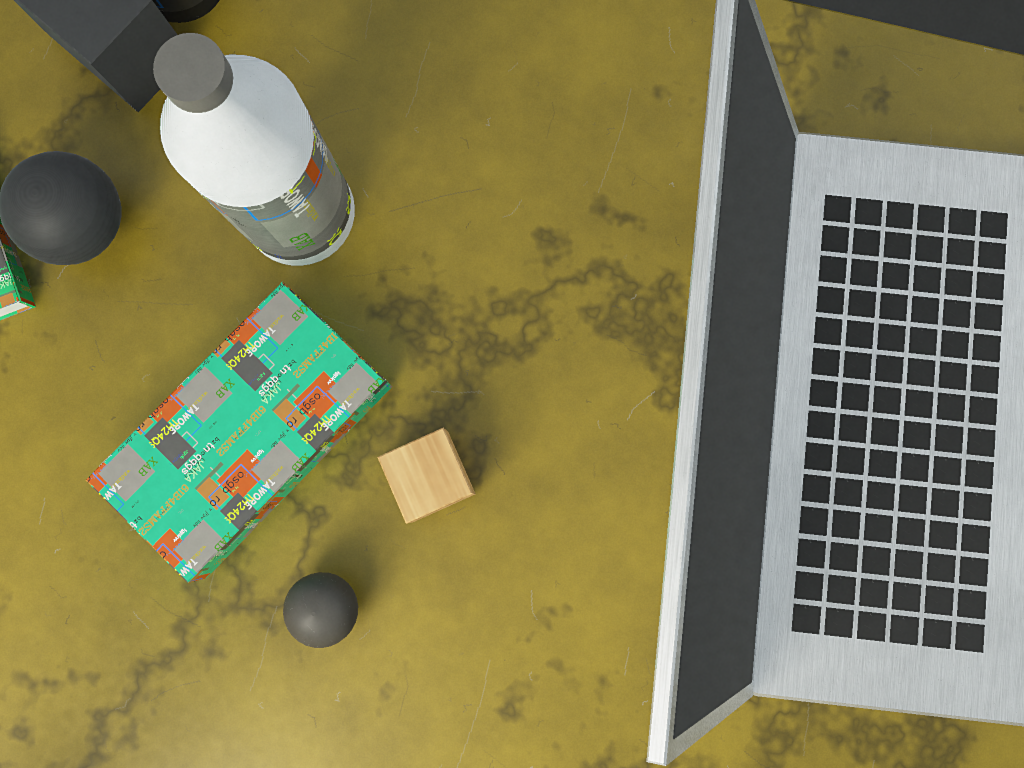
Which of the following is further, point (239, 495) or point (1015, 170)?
point (1015, 170)

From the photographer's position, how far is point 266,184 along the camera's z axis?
49.1cm

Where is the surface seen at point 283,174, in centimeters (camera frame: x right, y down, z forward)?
(-11.0, -10.1, 49.4)

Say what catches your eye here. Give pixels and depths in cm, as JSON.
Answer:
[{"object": "box", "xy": [238, 434], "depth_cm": 59.1}, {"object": "bottle", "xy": [252, 150], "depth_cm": 47.3}]

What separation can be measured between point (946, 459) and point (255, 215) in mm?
418

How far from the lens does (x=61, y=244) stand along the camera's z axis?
589mm

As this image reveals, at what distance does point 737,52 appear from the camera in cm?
45.1

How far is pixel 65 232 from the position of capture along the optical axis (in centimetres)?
58.5

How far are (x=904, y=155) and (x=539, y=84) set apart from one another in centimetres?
23.0

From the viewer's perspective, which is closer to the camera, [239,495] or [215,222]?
[239,495]

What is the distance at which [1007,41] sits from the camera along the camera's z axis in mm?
1532

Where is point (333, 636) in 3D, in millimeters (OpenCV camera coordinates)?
(-101, 142, 579)

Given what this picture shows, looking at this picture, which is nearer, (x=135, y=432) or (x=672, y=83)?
(x=135, y=432)

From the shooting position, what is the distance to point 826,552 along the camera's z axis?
23.79 inches

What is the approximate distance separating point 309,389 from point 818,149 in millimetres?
341

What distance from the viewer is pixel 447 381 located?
63.0 centimetres

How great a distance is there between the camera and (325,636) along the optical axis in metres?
0.577

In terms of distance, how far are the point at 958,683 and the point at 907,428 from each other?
0.491ft
